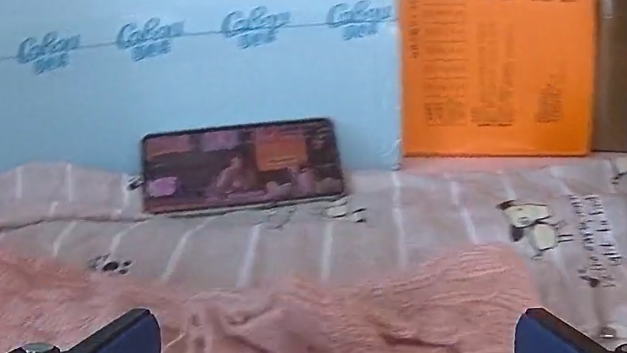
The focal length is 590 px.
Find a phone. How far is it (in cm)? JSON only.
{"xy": [241, 164], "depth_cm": 45.5}
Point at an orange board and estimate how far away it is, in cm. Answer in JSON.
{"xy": [498, 16], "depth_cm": 51.6}
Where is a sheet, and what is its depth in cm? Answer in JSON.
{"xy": [432, 219], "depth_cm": 36.4}
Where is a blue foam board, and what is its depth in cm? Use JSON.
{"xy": [136, 31], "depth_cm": 43.3}
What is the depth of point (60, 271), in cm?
28.9
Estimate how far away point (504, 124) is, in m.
0.546
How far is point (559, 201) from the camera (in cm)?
36.8
